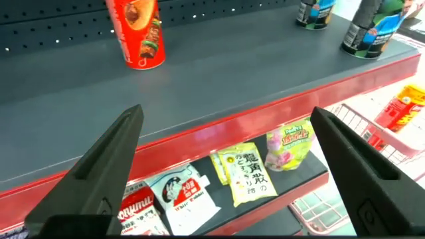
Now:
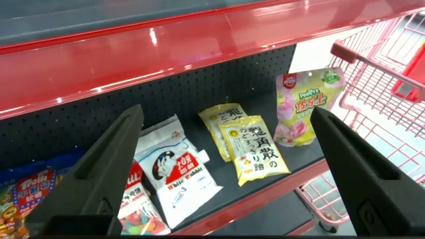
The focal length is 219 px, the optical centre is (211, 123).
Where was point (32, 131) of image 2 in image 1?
hidden
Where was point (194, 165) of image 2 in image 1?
[197, 189]
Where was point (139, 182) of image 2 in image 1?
[152, 205]
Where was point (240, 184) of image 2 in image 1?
[235, 206]
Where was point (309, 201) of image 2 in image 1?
[299, 214]
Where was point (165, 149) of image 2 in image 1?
[172, 175]
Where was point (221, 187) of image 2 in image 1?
[219, 208]
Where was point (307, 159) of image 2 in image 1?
[294, 182]
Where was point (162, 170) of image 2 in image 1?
[170, 194]
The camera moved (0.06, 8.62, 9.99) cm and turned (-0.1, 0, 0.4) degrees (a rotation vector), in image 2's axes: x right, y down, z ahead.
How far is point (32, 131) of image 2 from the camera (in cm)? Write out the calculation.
In image 1: hidden, so can't triangulate
Estimated depth: about 48.4 cm
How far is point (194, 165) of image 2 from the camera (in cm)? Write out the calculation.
In image 1: (197, 189)
Lens distortion: small
Corrected for the turn = (197, 189) rotated by (0.1, 0, -0.4) degrees = (197, 189)
Shift in y = 189 - 165 = 24 px
Pixels from centre = 189 - 123 = 66 px
Depth = (focal length * move down - pixels from centre * move ahead) / shift = (219 * 8.62 - 66 * 9.99) / 24 = (1887.78 - 659.34) / 24 = 1228.44 / 24 = 51.2 cm
